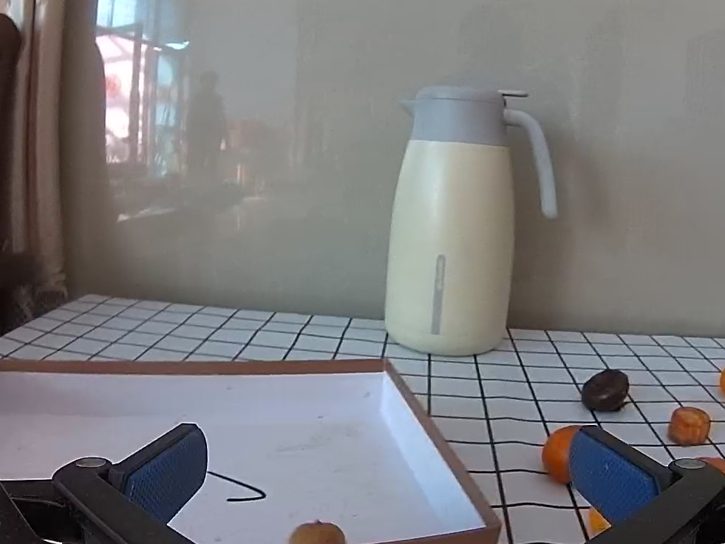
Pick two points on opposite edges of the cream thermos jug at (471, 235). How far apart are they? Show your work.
True span ≈ 26.7 cm
Edges: (460, 355), (486, 89)
Span in pixels = sqrt((486 - 460)^2 + (355 - 89)^2) = 267 px
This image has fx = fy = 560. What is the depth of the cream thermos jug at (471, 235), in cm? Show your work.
Depth = focal length * true span / span in pixels = 560 * 26.7 / 267 = 56.0 cm
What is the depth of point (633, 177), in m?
0.639
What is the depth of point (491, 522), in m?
0.238
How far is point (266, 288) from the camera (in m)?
0.707
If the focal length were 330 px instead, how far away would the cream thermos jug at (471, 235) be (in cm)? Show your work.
Depth = focal length * true span / span in pixels = 330 * 26.7 / 267 = 33.0 cm
